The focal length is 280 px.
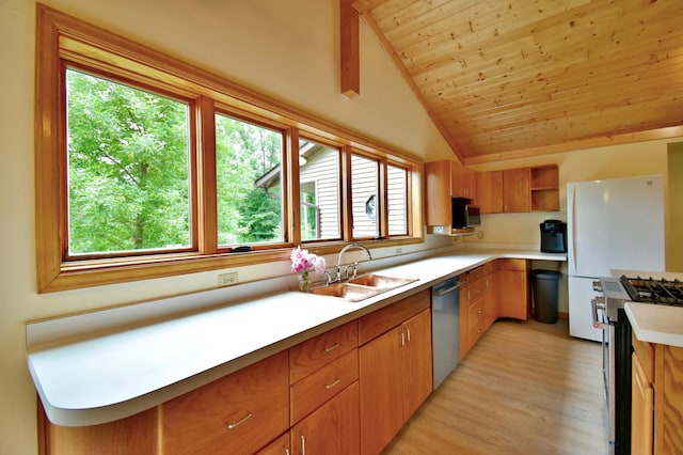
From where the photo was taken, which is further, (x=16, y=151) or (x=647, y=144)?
(x=647, y=144)

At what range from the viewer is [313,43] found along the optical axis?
7.19 ft

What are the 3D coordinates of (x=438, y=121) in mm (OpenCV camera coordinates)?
(1386, -1524, 4059)

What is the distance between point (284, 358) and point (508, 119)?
13.6 ft

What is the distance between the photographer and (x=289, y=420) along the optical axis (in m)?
1.06

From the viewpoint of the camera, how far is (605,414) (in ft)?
6.52

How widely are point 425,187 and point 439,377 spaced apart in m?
2.22

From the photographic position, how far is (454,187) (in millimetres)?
3609

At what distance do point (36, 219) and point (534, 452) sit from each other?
2.70 meters

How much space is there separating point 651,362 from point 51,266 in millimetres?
2182

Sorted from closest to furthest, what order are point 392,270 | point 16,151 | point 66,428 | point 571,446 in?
point 66,428 → point 16,151 → point 571,446 → point 392,270

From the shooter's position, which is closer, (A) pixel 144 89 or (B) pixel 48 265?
(B) pixel 48 265

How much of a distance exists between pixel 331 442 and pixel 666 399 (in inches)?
48.2

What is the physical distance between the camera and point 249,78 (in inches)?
67.7

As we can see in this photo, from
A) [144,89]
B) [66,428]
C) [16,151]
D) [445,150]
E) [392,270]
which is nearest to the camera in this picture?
[66,428]

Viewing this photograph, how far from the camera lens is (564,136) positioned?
387 cm

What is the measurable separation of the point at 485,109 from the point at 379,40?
1685 mm

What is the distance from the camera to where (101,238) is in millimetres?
1270

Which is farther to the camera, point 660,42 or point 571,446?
point 660,42

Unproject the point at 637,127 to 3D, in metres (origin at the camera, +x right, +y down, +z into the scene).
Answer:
(3.64, -1.22, 3.47)

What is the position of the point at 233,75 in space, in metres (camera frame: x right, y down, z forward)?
(-0.63, -0.88, 1.63)

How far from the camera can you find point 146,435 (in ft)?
2.47

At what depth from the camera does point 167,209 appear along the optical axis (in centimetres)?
150
